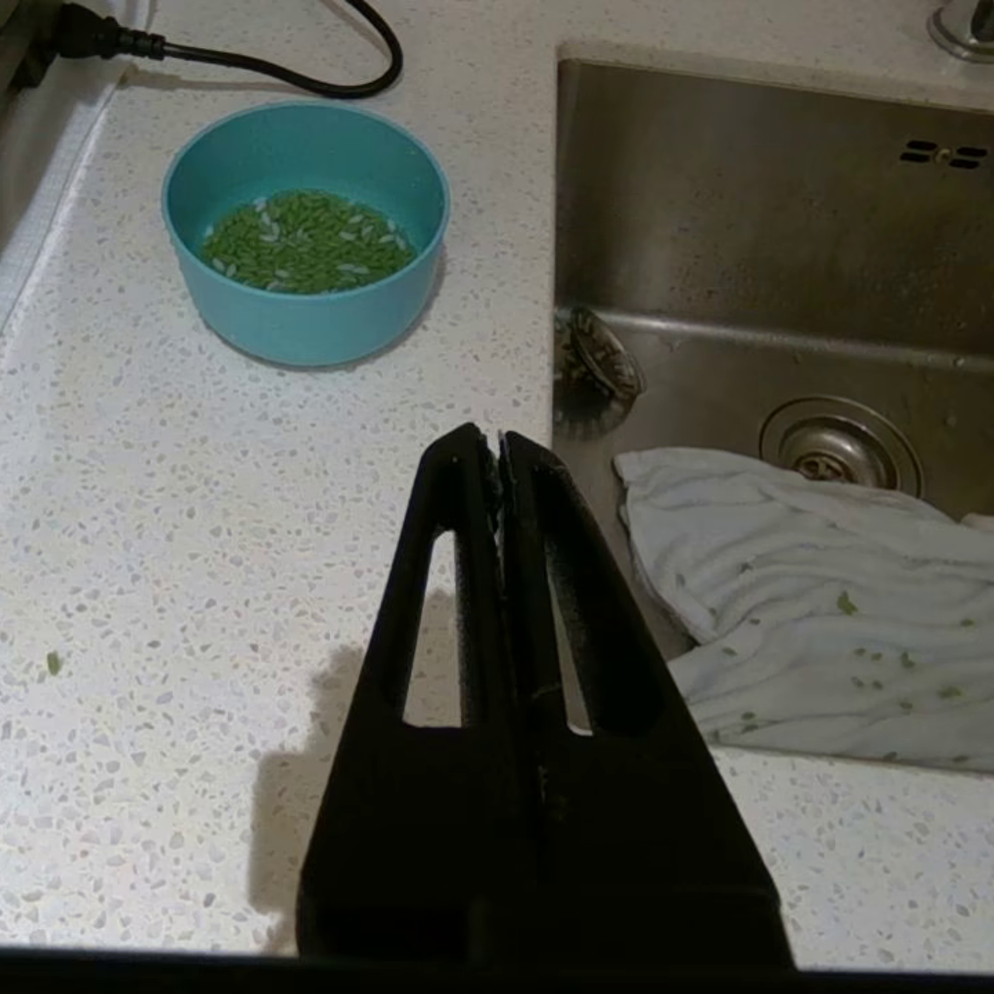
Input: Hey, how wide's the bowl?
Output: 0.106 metres.
Input: Depth of the bowl from the viewer?
Output: 0.377 metres.
